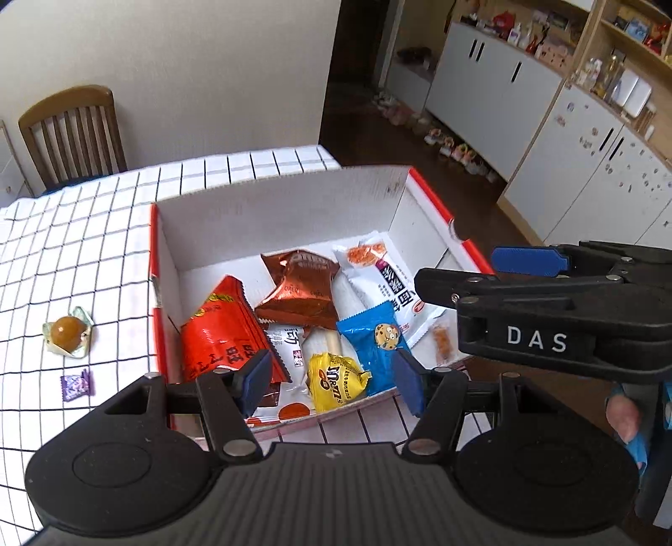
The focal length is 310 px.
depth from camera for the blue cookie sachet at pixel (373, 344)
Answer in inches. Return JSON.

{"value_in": 10.5}

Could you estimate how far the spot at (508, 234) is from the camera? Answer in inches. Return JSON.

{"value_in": 63.1}

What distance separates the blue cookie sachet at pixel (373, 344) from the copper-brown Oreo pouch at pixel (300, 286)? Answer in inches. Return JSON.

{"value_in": 3.2}

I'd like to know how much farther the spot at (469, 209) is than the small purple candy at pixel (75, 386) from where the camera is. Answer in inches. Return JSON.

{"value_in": 57.6}

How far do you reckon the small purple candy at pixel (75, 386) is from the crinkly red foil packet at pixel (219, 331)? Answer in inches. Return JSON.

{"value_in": 7.3}

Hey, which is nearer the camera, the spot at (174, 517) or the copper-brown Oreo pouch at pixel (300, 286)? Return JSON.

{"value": "spot at (174, 517)"}

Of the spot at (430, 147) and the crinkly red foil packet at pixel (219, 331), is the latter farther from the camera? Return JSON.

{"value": false}

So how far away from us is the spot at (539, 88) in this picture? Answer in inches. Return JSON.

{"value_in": 46.3}

